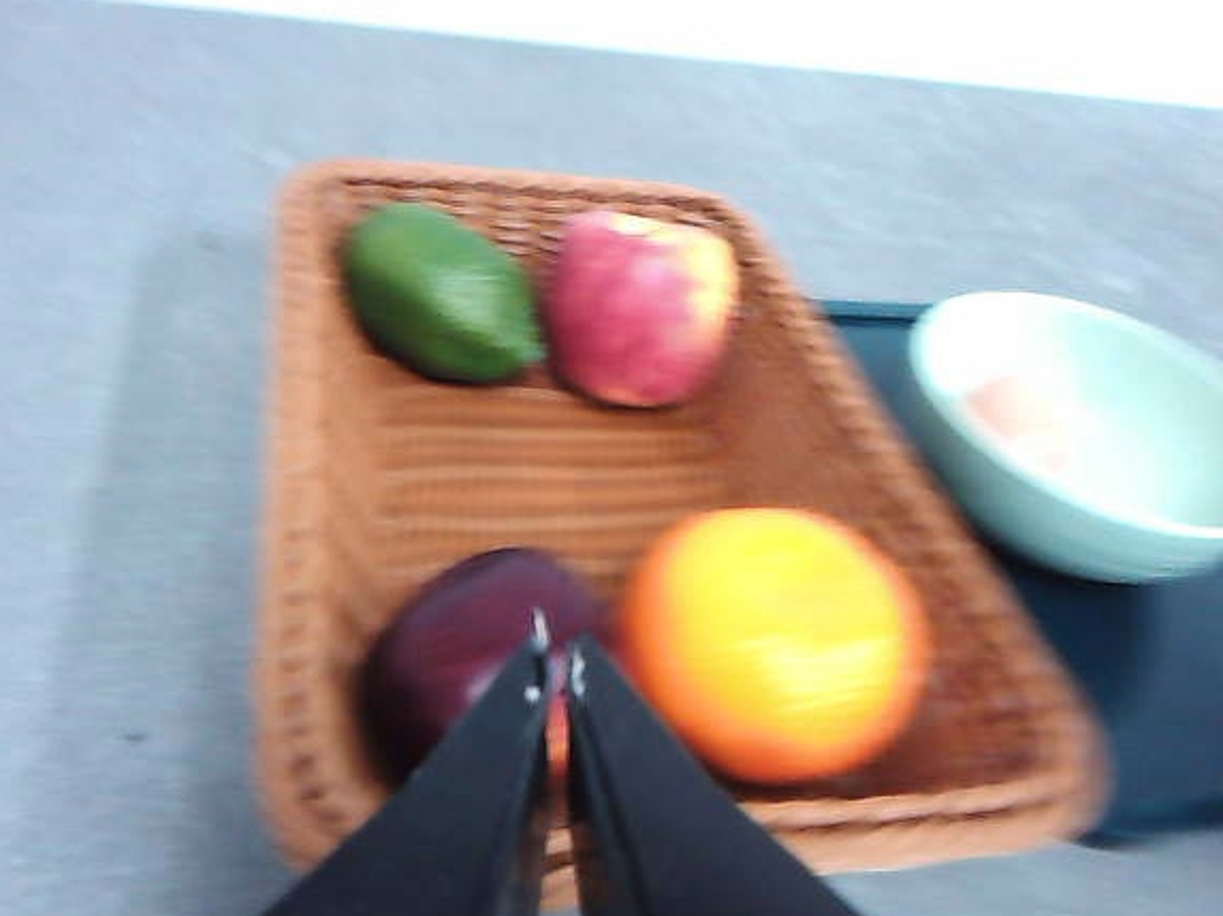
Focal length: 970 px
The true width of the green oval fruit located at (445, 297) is 5.7 centimeters.
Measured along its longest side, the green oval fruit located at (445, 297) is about 8.4 centimeters.
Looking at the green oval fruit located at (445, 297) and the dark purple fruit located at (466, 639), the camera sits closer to the dark purple fruit.
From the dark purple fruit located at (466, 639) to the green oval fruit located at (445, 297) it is 16.0 centimeters.
